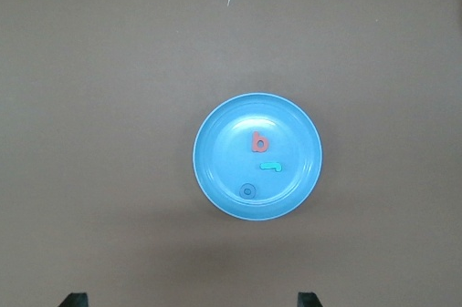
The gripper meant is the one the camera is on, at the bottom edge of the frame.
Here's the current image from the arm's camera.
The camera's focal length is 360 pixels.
Q: How far is the blue plate near (257,148) in front of your fingers, counting only the direction they point (cm)? Answer in JSON.
A: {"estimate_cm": 40.1}
Q: How far to the left or right of where the gripper is pointing is the blue plate near (257,148) (cm)? Answer in JSON. Positive means right.
A: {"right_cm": 7.3}
Q: Vertically, in the tool's frame, how far is it from the tool tip's line to the blue plate near (257,148) (cm)? Answer in JSON. Count down as positive.
A: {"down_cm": -5.6}
